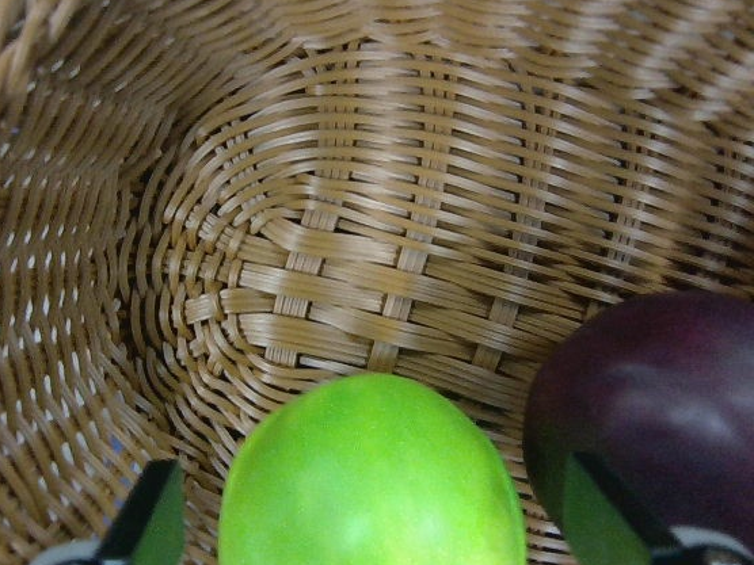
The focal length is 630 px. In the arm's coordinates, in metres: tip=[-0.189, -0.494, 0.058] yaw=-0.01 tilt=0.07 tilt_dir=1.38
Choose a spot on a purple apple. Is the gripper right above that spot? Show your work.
Purple apple: pixel (667, 419)
Going straight down, the gripper lands at: (369, 470)
Offset right in the image: about 0.069 m
Offset up in the image: about 0.016 m
Image right, in the arm's axes = (cos(yaw), sin(yaw)) = (cos(-0.01), sin(-0.01)) = (1.000, -0.010)
Image up, in the arm's axes = (-sin(yaw), cos(yaw)) = (0.010, 1.000)
Move = offset right * image right + offset up * image up = 0.069 * (1.000, -0.010) + 0.016 * (0.010, 1.000) = (0.069, 0.015) m
Target = tip + move = (-0.189, -0.494) + (0.069, 0.015) = (-0.120, -0.479) m
Length of the move = sqrt(0.069^2 + 0.015^2) = 0.071 m
Lined up (within 0.02 m)? 0.071 >= 0.02, so no
